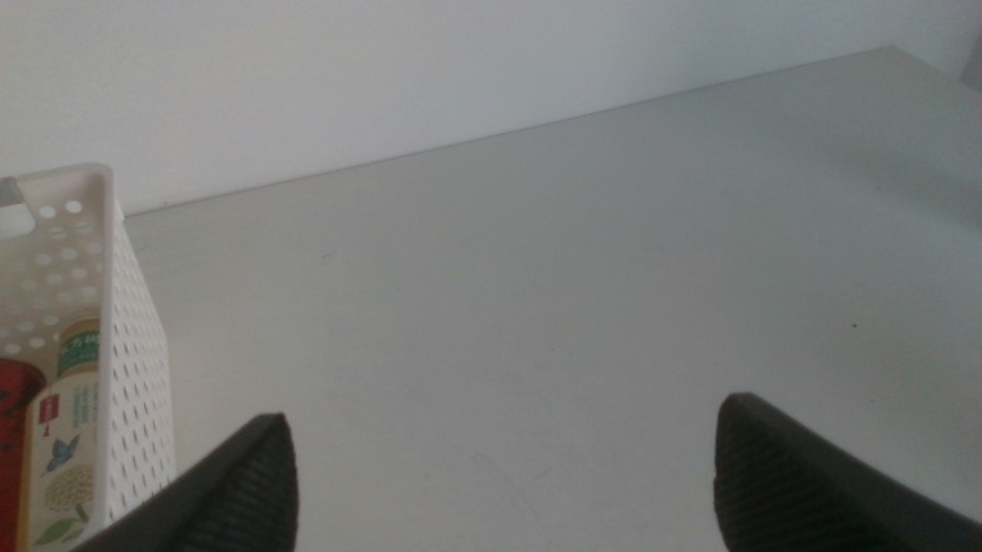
1. how far left or right do the fingers have to go to be in line with the green-white label near (69, 451)
(Unit: mm)
226 mm to the left
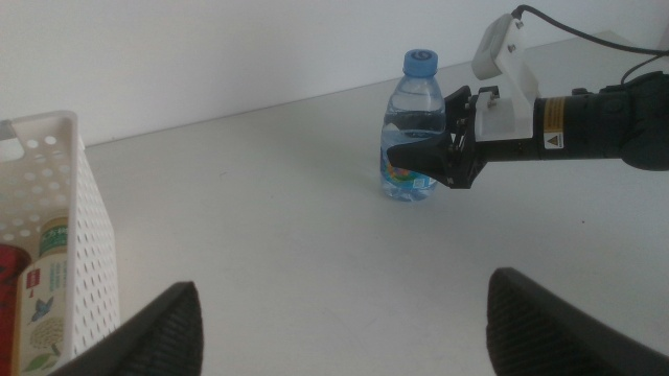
2. how far left or right do the fingers have to go to be in line with the tea bottle near (44, 303)
(Unit: mm)
229 mm to the left
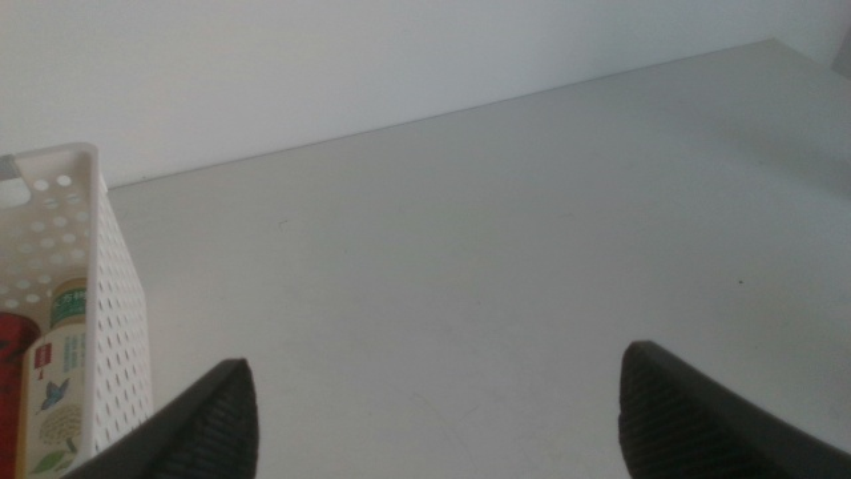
3. how far left or right do the fingers have to go to be in line with the can near (16, 331)
(Unit: mm)
302 mm to the left
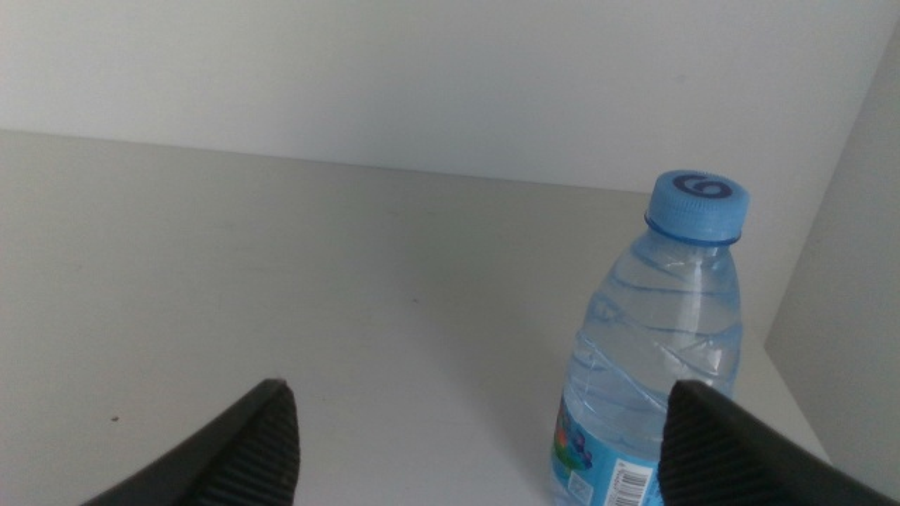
4. how far left or right do the fingers have to go to be in line with the blue cap near (696, 212)
(Unit: mm)
72 mm to the right
